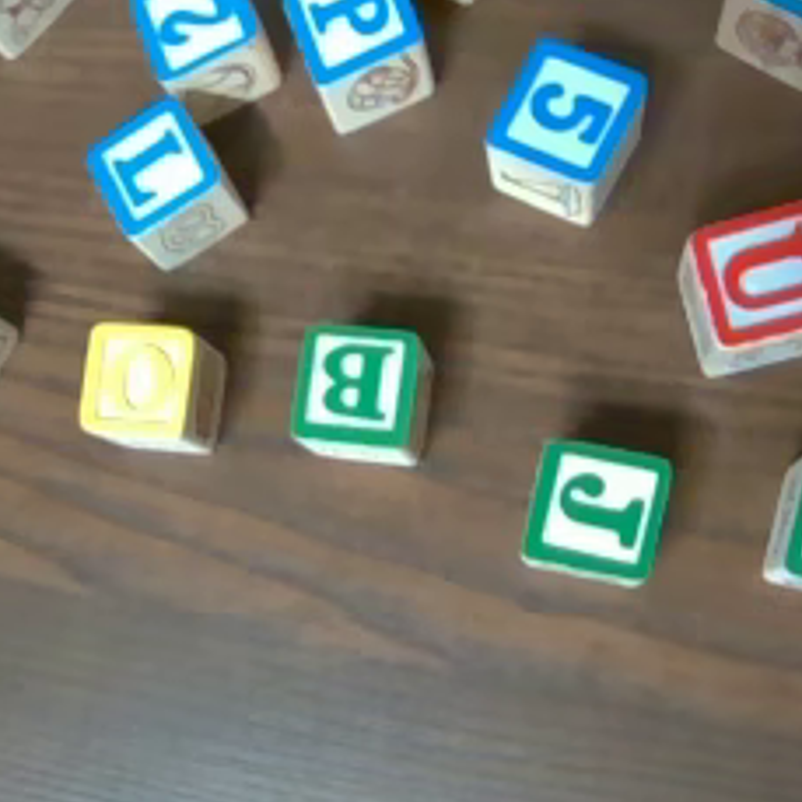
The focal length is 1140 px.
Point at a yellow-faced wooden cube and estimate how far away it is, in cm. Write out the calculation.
Pixel: (152, 383)
Edge pixels: (86, 377), (221, 396)
Size in pixels = sqrt((221 - 86)**2 + (396 - 377)**2) = 136 px
True size ~ 3.7 cm
Distance from the camera = focal length * true size / size in pixels = 1140 * 3.7 / 136 = 31.0 cm
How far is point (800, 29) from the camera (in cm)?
26.7
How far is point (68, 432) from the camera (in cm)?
34.2
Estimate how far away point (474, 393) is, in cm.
30.9
